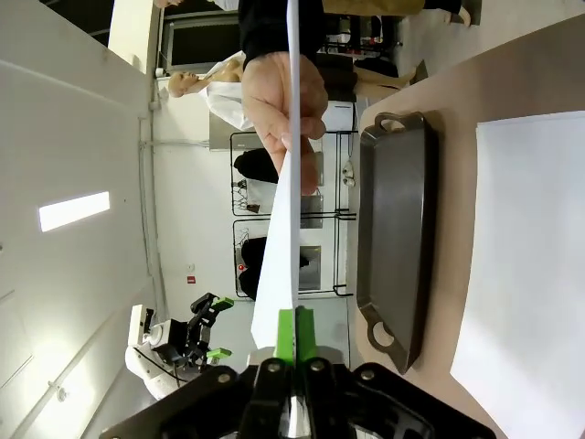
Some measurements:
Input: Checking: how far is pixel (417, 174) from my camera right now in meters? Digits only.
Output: 0.46
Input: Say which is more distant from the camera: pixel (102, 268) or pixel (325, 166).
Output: pixel (325, 166)
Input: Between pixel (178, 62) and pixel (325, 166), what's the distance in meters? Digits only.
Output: 2.32
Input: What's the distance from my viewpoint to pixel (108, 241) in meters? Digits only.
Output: 3.03
